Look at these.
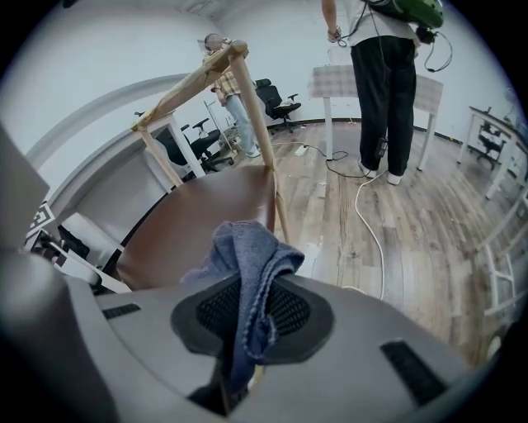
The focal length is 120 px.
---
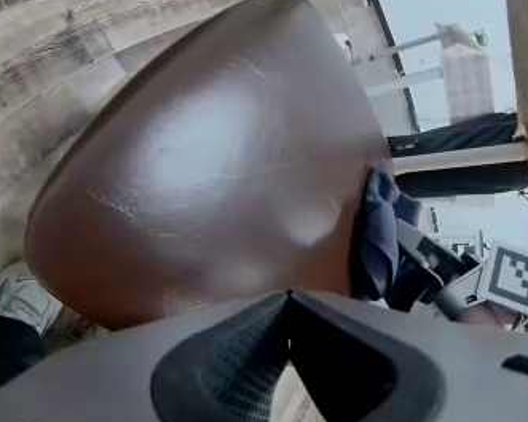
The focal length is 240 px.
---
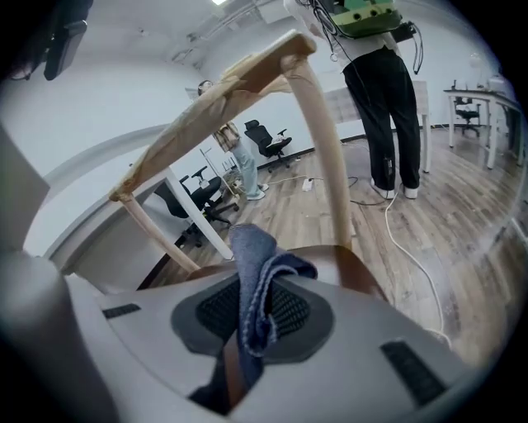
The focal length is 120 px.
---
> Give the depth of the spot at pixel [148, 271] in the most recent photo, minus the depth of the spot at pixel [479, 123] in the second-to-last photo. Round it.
7in
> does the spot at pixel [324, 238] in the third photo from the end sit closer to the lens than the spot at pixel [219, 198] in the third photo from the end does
no
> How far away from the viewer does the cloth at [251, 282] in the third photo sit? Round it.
approx. 3in
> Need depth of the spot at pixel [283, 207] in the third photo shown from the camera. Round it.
approx. 45in
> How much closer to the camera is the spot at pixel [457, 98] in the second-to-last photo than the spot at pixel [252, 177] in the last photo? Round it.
23in
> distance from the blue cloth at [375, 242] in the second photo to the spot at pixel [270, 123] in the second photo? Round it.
approx. 6in
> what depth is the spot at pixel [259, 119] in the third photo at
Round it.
approx. 93in
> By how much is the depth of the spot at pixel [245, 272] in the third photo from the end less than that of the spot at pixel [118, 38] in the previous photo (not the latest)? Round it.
13in
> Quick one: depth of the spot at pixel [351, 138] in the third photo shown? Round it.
approx. 80in
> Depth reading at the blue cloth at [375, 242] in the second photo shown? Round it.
approx. 9in
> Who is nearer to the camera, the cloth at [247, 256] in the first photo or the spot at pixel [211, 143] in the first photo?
the cloth at [247, 256] in the first photo
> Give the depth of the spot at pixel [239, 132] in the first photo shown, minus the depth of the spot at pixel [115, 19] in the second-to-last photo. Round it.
39in
